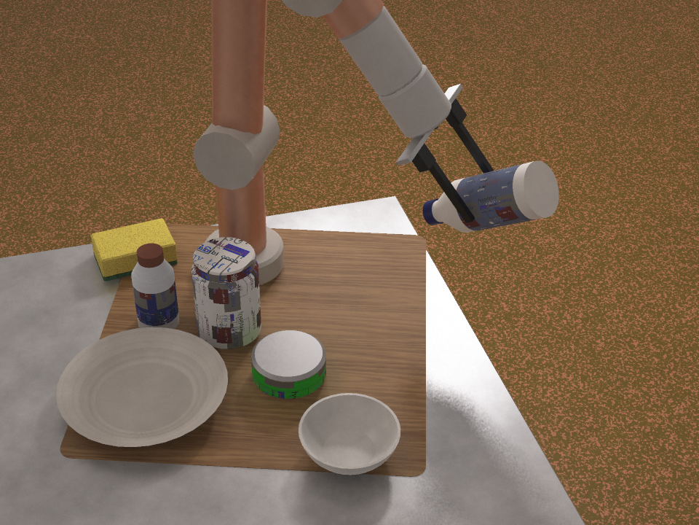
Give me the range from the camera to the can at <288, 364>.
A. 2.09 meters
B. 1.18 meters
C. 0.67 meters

B. 1.18 meters

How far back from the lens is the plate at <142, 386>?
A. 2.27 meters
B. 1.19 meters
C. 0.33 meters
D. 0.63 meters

B. 1.19 meters

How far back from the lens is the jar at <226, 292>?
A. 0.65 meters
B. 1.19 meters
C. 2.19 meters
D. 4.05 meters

B. 1.19 meters

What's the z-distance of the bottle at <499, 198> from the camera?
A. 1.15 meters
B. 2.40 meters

A. 1.15 meters

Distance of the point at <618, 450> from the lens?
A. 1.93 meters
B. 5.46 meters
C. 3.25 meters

A. 1.93 meters

